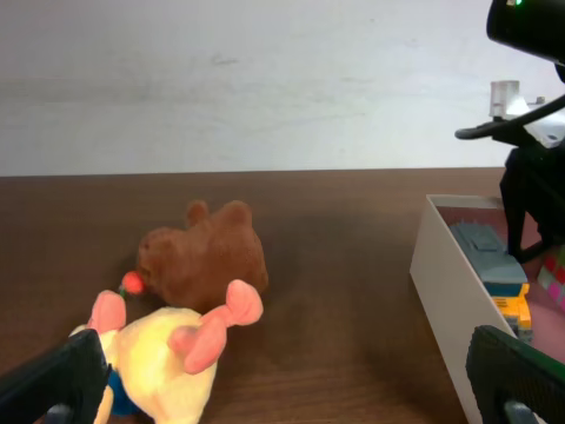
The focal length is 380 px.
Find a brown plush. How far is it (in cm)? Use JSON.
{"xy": [197, 258], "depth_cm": 32.3}
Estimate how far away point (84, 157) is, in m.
0.586
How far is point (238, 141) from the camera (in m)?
0.600
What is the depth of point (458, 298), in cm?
27.2
